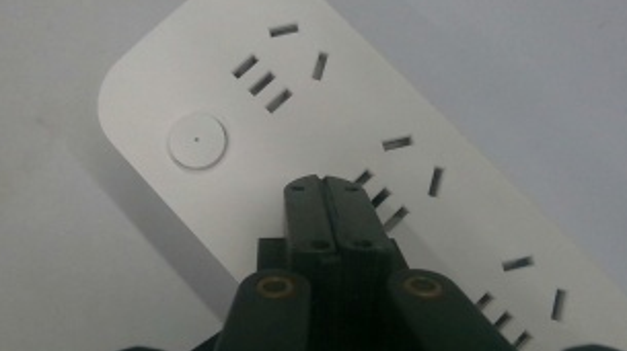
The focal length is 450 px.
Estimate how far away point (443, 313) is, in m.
0.063
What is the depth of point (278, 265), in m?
0.082
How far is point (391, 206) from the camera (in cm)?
11.0
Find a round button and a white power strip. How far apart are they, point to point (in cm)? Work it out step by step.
Round button: at (196, 136), depth ≈ 11.2 cm
White power strip: at (253, 99), depth ≈ 11.4 cm
Gap in the image plane ≈ 1.7 cm
Depth gap = 11.4 − 11.2 = 0.2 cm
Straight-line distance = √(gap in the image plane² + depth gap²) = √(1.7² + 0.2²) = 1.7 cm
